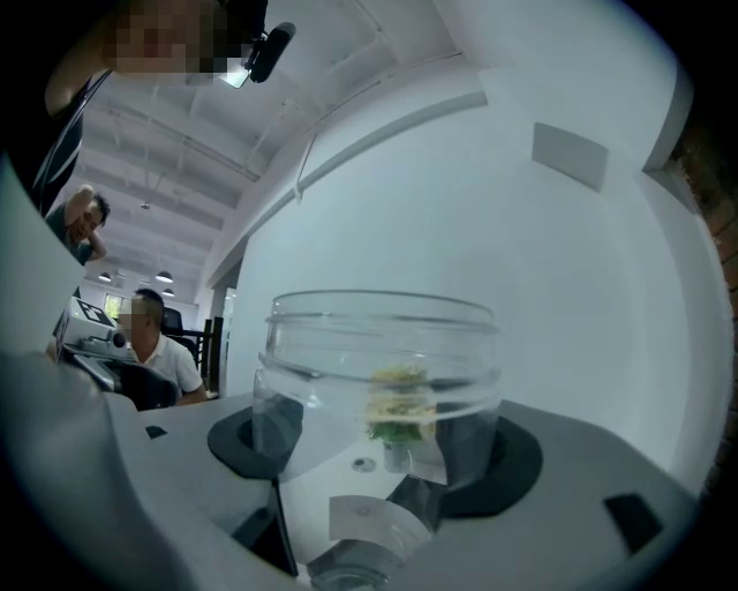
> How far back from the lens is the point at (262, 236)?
About 1405 millimetres from the camera.
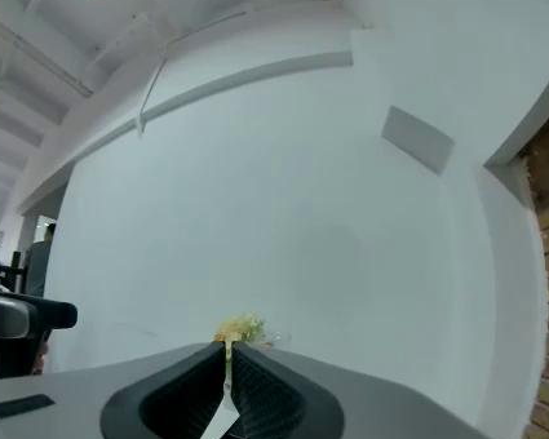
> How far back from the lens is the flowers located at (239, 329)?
About 376 millimetres from the camera.
